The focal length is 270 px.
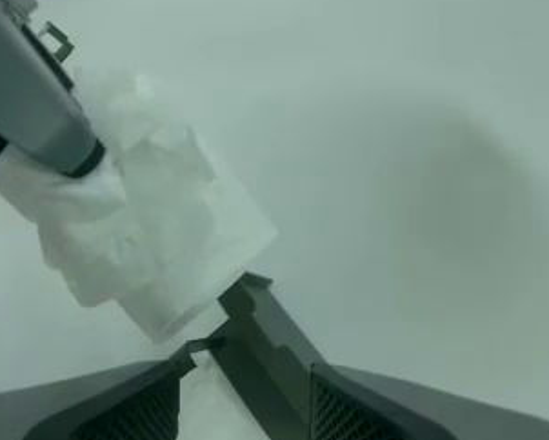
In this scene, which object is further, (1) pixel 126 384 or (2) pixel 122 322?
(2) pixel 122 322

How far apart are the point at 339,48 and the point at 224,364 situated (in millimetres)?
380

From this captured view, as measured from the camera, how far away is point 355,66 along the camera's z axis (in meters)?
0.295

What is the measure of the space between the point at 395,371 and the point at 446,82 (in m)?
0.286

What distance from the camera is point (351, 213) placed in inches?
9.85

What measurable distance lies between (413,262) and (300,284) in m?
0.099

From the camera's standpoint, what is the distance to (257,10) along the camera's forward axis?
38.5cm

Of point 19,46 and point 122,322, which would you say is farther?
point 122,322

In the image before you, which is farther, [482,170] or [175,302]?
[482,170]

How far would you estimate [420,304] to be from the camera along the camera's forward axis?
210 mm

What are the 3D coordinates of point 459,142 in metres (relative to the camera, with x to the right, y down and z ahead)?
(0.176, -0.074, 0.236)

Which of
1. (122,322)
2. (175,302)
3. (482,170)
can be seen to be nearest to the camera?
(175,302)

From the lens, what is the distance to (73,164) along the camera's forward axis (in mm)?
94

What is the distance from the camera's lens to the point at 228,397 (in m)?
0.230

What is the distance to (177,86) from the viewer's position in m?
0.382

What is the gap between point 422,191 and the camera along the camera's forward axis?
0.773 feet

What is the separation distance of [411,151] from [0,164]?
0.306 meters

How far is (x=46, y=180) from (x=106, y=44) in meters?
0.696

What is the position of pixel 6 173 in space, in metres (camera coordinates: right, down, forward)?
(-0.127, -0.024, 0.096)

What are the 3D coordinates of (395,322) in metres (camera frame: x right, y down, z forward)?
(0.101, 0.083, 0.212)

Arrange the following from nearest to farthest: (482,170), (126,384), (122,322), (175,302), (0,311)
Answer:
1. (126,384)
2. (175,302)
3. (482,170)
4. (122,322)
5. (0,311)

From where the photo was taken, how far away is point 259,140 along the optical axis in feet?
0.996

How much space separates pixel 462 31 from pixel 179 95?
386mm
